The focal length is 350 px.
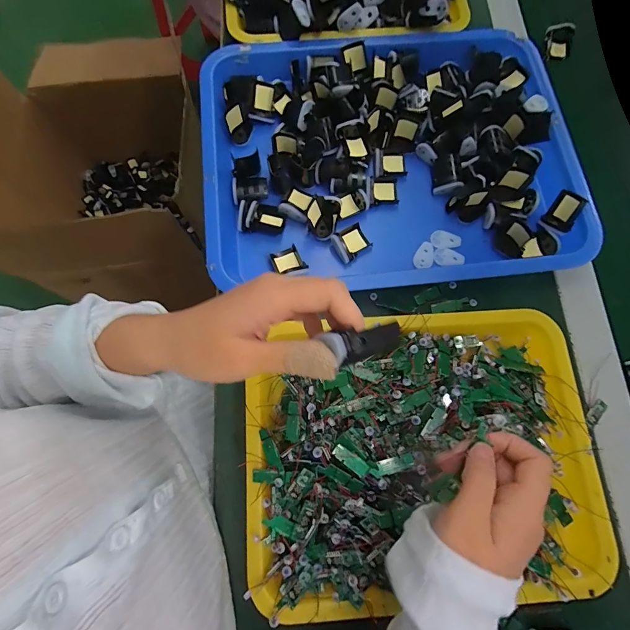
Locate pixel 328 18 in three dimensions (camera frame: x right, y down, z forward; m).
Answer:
(0.017, -0.388, 0.460)

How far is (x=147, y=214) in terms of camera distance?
0.58 m

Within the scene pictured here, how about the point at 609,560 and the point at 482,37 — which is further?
the point at 482,37

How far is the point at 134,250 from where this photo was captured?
599mm

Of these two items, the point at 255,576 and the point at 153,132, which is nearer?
the point at 255,576

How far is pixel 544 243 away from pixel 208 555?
46.4cm

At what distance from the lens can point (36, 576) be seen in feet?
0.54

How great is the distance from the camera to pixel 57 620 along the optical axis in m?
0.16

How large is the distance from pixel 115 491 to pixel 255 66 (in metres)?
0.50

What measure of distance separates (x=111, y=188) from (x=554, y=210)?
118.2 cm

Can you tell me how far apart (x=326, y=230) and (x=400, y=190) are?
11.4 cm

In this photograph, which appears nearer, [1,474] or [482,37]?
[1,474]

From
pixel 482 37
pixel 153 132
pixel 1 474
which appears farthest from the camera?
pixel 153 132

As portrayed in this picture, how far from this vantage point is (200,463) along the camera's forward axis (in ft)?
1.23

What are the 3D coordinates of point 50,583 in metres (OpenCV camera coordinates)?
(-0.126, 0.127, 0.167)

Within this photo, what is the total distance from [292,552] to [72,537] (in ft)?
0.63

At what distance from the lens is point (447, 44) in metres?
0.46

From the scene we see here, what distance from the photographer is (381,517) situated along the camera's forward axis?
0.983ft

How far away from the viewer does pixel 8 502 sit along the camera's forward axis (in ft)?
0.57

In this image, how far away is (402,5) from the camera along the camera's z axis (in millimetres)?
464

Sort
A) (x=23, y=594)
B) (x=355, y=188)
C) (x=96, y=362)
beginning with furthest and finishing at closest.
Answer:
(x=355, y=188)
(x=96, y=362)
(x=23, y=594)

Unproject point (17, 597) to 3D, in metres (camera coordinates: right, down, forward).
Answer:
(-0.131, 0.124, 0.154)

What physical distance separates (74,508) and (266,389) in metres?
0.18
